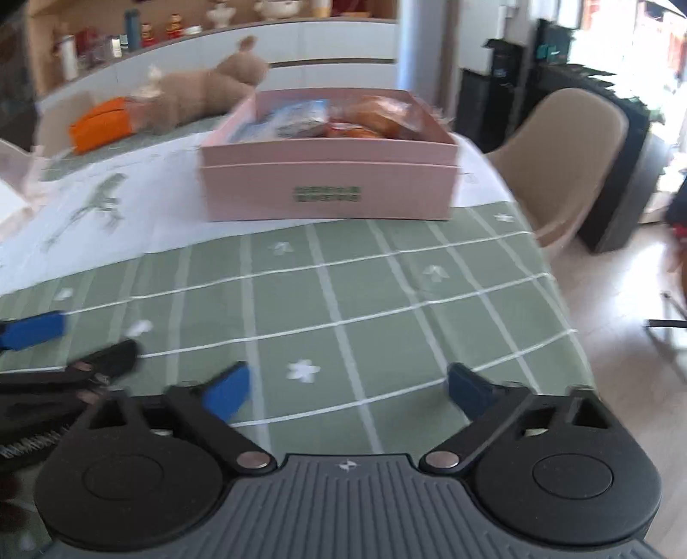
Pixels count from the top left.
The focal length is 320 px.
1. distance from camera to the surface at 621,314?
I'd estimate 117.3 cm.
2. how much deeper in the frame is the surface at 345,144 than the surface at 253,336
That's about 3.2 cm.
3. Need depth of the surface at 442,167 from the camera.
21.6 cm.
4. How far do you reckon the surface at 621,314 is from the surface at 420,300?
roughly 165.8 cm
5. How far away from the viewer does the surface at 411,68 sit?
That's 250.5 cm.
